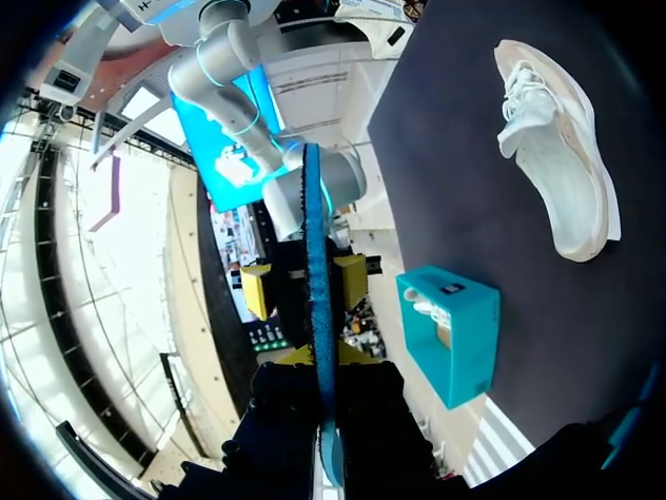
### I'd like the distance from the camera to the spot at pixel (168,330). (Unit: meters) Leave out the unit.
4.28

### I need to know which of the spot at pixel (485,356) and the spot at pixel (143,215) is farther from the camera.
spot at pixel (143,215)

### what depth is the spot at pixel (204,90) at
(Unit: meters) Leave out the unit.
0.30

### Given 2 m, is the spot at pixel (189,379) nearer the camera than that?
No.

### Estimate how far from the lens the spot at pixel (359,227) is. (Unit: meters) Leave out the unit.
6.03

